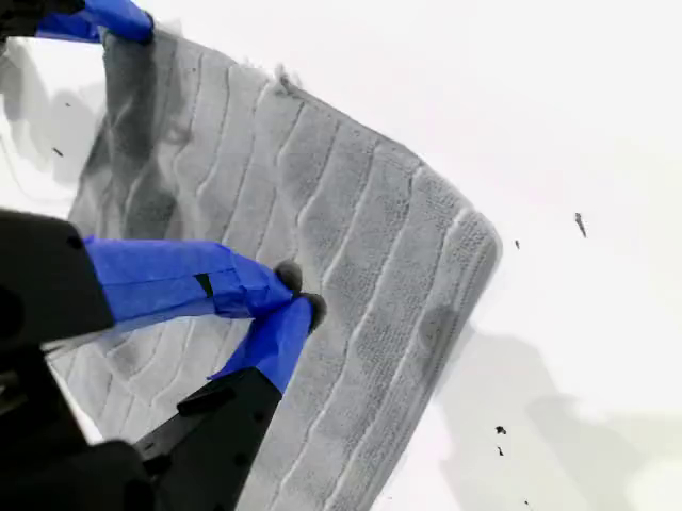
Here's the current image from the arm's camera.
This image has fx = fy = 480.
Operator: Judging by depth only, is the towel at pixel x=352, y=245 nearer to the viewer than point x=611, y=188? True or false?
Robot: false
